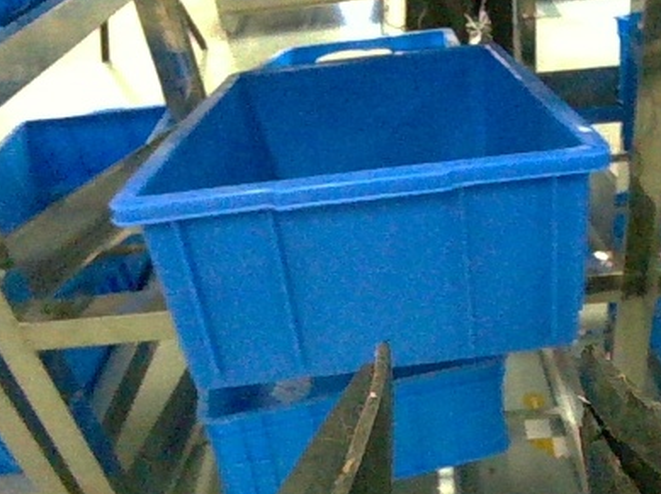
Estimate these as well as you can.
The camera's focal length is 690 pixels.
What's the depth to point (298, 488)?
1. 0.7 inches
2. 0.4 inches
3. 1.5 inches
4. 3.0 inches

4

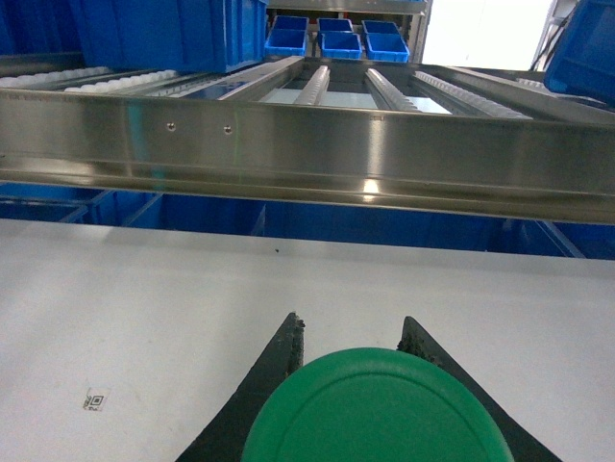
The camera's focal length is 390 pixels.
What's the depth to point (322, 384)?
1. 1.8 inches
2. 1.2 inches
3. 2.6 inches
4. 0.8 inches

3

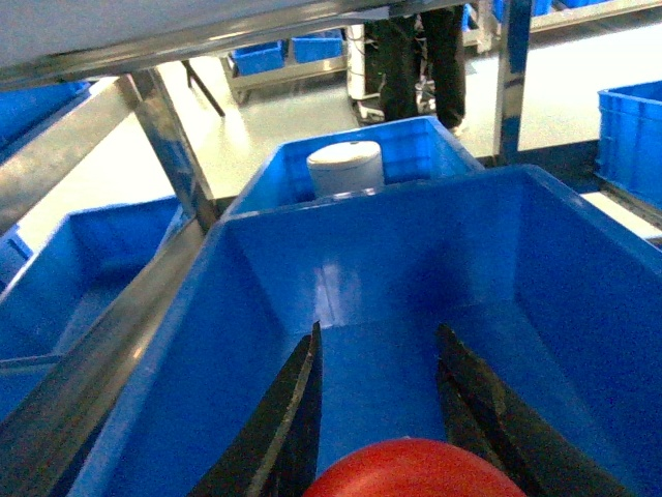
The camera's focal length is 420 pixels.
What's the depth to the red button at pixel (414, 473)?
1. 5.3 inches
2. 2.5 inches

2

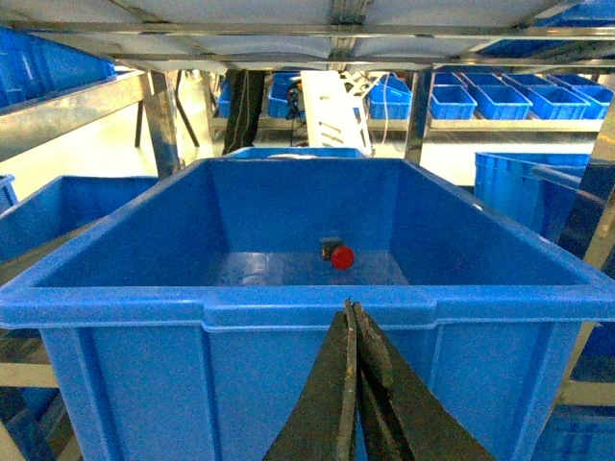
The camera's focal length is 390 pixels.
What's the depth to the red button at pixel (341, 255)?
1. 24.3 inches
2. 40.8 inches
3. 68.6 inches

1

